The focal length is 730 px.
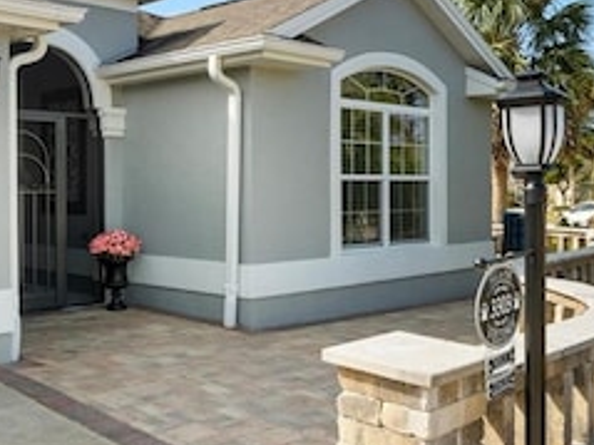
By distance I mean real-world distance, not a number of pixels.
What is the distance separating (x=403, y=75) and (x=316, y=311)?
3720 millimetres

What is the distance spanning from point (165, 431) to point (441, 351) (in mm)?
2396

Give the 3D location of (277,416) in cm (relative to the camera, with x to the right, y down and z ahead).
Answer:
(-17, 144, 549)

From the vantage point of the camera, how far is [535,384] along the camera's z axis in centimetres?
351

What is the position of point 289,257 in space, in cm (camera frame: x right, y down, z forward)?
(-12, 42, 896)

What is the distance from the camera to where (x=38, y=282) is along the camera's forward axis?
9.69 meters

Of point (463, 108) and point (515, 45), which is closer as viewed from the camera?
point (463, 108)

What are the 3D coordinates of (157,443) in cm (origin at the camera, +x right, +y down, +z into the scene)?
(-93, 146, 480)

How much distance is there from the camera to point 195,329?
8518 mm

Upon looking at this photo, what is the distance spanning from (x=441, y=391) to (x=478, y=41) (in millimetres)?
9115

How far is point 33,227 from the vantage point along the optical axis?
959 cm

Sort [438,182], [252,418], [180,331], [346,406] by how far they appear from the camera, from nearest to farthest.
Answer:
[346,406] → [252,418] → [180,331] → [438,182]

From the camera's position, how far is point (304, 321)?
9.15 meters

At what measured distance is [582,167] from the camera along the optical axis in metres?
22.6

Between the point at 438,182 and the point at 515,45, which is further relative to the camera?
the point at 515,45

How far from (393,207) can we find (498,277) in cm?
715

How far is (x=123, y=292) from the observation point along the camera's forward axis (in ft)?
32.1

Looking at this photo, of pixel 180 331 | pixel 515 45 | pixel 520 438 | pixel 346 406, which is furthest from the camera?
pixel 515 45

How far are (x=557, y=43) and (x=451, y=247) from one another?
7.40 metres

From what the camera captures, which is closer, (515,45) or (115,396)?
(115,396)

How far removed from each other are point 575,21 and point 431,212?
306 inches

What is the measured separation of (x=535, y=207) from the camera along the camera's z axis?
343cm

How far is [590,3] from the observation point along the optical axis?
16.2 meters
